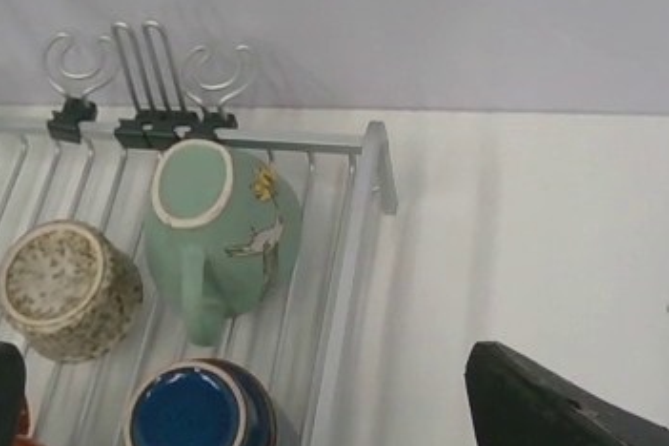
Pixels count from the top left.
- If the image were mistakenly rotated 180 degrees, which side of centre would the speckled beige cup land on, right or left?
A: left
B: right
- B
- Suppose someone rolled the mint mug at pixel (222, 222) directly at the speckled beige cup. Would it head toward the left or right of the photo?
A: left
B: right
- A
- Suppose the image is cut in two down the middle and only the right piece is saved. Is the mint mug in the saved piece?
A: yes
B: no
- B
